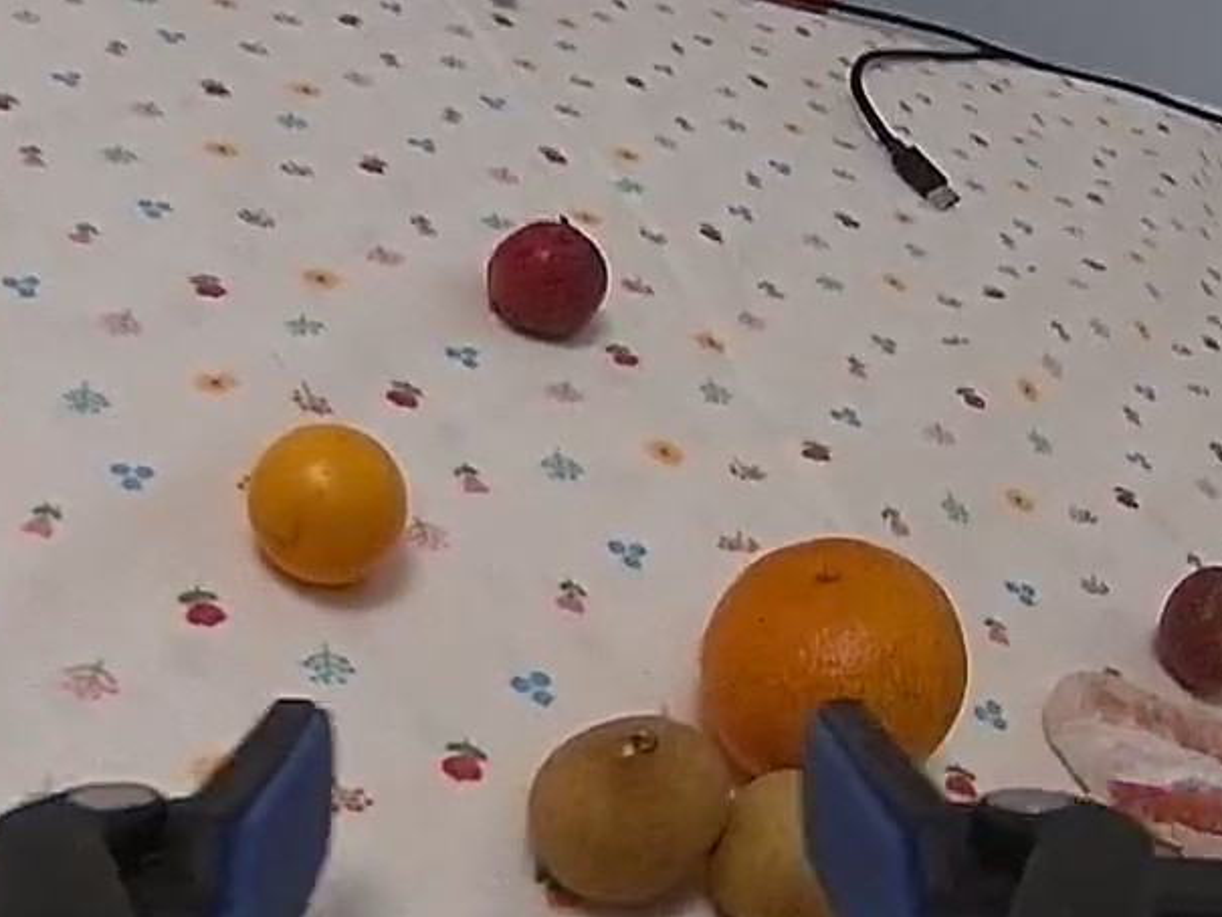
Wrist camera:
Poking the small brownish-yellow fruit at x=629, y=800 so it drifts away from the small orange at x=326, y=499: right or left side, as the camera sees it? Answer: left
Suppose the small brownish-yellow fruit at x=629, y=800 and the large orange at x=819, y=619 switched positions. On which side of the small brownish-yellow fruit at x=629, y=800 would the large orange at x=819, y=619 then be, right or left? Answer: left
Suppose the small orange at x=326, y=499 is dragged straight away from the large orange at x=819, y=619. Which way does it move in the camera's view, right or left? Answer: left
